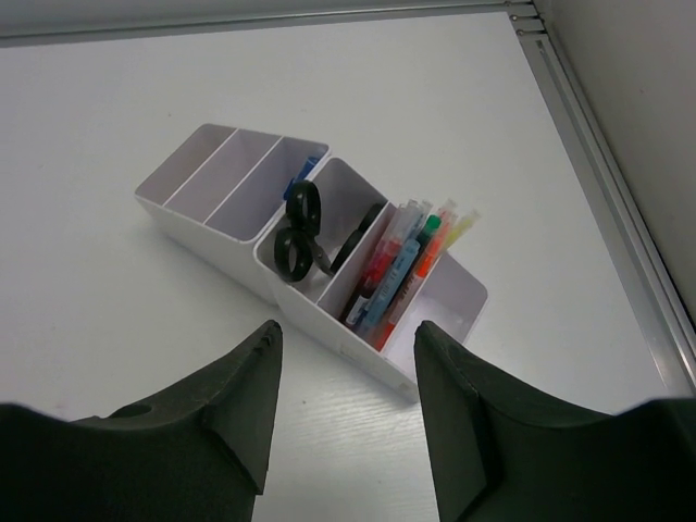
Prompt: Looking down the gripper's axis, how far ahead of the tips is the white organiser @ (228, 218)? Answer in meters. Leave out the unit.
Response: 0.152

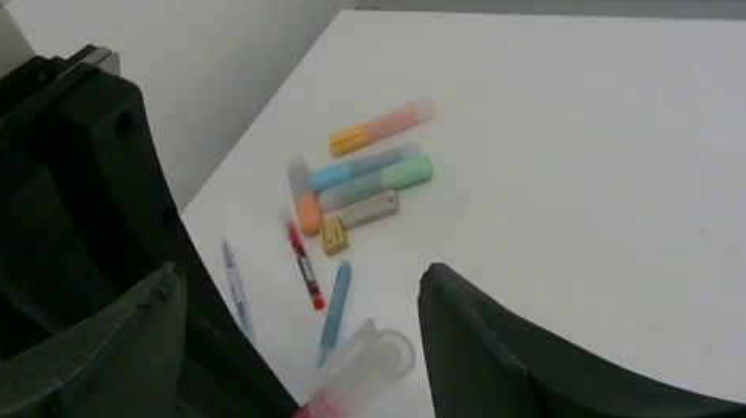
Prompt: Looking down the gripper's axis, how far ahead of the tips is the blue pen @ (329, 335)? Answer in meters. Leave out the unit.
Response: 0.165

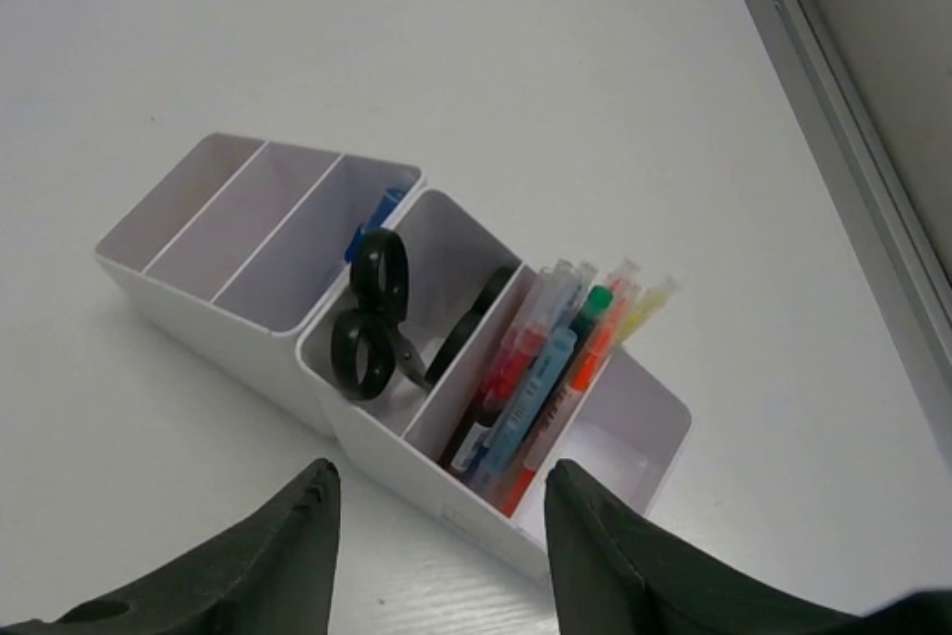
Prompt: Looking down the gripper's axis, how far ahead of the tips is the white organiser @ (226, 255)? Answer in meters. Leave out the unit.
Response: 0.201

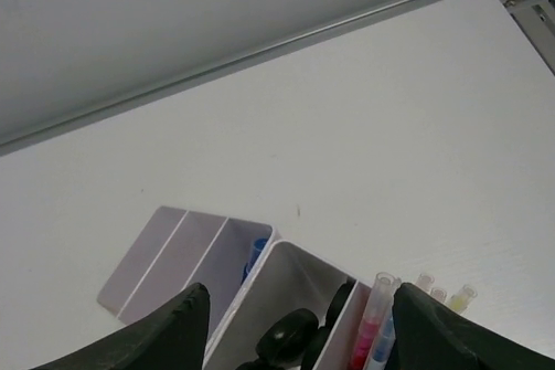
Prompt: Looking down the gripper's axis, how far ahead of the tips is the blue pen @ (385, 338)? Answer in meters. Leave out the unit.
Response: 0.026

